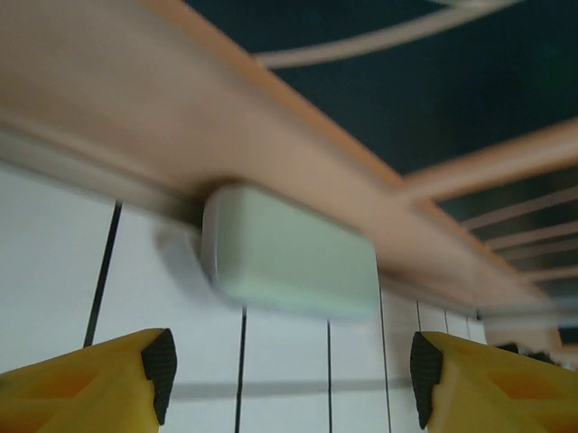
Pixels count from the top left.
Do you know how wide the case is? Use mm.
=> 75 millimeters.
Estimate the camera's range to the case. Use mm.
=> 238 millimeters.
